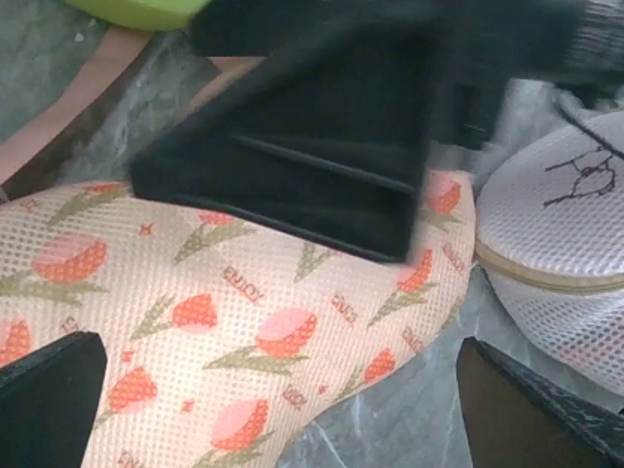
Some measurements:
Give me the range from the camera to the bag located at (x=183, y=343). Roughly is fine. Reply in plain English. 28 cm from the camera.
distance from camera to the surface at (x=214, y=75)? Roughly is fine. Reply in plain English. 35 cm or so.
how far away is the surface at (x=228, y=371) from the camera in this shot
Roughly is fine. Reply in plain English. Approximately 28 cm.
Depth check: which is nearer the camera, the surface at (x=463, y=265) or the surface at (x=289, y=385)? Reply in plain English. The closer one is the surface at (x=289, y=385).
So how far away from us is the surface at (x=101, y=242) in this picture? Roughly is fine. Reply in plain English. About 27 cm from the camera.
